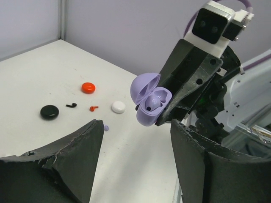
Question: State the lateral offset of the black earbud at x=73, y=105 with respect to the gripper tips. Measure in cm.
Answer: Left 20.5 cm

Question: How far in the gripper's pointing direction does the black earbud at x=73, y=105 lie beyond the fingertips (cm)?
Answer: Approx. 25.1 cm

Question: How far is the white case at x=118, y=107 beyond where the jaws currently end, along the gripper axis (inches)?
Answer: Approx. 10.7 in

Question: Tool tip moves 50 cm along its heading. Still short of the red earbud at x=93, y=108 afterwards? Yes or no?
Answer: No

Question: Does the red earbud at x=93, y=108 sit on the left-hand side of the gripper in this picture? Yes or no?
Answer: Yes

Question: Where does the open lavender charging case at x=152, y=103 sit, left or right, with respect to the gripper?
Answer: Right

